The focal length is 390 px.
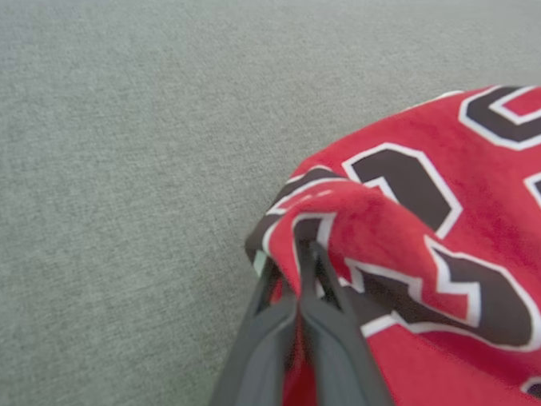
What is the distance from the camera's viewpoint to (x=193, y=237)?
0.153 m

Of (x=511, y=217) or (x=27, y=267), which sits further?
(x=27, y=267)

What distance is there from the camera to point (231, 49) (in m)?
0.240

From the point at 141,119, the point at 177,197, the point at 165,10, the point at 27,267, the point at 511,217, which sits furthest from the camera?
the point at 165,10

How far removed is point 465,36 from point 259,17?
0.190 m

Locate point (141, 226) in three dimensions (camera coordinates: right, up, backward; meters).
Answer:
(-0.049, -0.009, -0.151)

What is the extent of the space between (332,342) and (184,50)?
0.202 metres

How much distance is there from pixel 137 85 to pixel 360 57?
15.0cm

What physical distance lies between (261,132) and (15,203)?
0.109 meters

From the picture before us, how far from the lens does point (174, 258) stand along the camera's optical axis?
0.480ft

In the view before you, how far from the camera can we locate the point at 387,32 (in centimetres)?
30.9

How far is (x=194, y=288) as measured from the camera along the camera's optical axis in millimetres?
141

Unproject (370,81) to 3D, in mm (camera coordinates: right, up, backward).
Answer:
(64, 77, -251)

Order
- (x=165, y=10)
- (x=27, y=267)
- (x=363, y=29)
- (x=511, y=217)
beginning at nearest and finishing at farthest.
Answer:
(x=511, y=217), (x=27, y=267), (x=165, y=10), (x=363, y=29)

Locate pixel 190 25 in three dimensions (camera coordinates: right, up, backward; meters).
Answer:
(-0.049, 0.110, -0.250)

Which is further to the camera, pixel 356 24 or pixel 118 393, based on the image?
pixel 356 24

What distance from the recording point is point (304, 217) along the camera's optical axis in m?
0.103

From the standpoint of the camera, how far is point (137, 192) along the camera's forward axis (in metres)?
0.160

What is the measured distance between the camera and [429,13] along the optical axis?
1.175 feet

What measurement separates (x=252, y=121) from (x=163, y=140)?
4.6 cm

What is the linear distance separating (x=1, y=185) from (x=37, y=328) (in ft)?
0.198

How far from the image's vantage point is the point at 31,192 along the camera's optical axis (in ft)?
0.494

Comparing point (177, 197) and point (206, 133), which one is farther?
point (206, 133)
